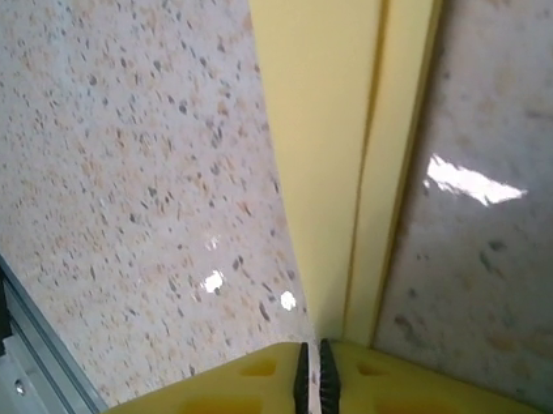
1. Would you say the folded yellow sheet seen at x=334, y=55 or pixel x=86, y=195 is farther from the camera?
Pixel x=86, y=195 lies farther out.
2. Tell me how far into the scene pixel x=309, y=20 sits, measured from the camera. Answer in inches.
3.0 inches, roughly.
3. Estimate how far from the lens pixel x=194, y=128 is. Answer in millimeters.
Roughly 111 millimeters.
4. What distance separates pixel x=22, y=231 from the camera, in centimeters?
Looks like 24.6 centimeters.
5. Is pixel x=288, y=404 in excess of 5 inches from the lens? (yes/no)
no
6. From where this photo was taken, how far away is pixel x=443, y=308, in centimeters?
Looks like 7.4 centimeters.
